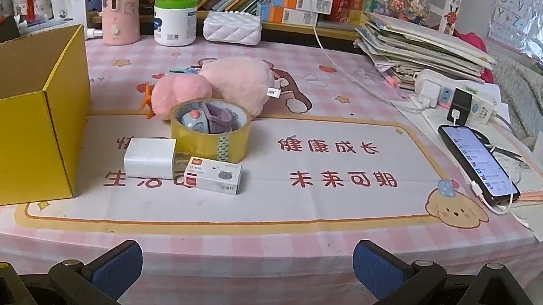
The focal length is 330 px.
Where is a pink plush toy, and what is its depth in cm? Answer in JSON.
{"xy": [214, 83], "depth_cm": 41.8}
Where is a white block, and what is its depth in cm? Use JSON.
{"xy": [149, 159], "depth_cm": 31.5}
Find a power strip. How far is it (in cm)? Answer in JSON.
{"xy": [481, 109], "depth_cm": 49.8}
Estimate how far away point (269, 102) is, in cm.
48.4
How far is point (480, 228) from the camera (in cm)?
31.6
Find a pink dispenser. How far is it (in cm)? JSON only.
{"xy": [120, 6], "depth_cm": 58.4}
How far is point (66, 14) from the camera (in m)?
0.794
